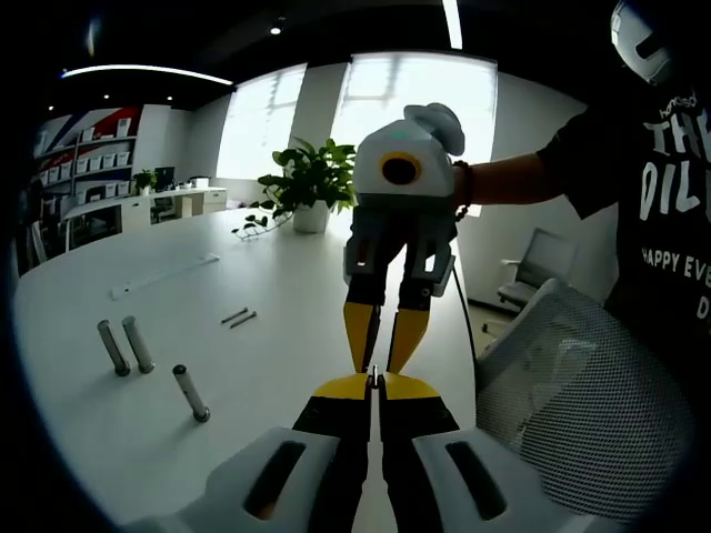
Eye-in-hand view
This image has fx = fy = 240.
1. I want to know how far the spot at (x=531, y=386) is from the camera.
Approx. 20.4 centimetres.
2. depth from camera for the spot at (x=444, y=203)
Approx. 16.2 centimetres.
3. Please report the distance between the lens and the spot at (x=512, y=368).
Approx. 24.5 centimetres.
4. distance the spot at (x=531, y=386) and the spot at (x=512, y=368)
Approx. 4.3 centimetres.
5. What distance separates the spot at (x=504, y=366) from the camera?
Approx. 25.6 centimetres.
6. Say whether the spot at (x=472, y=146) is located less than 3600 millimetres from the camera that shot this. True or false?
True.
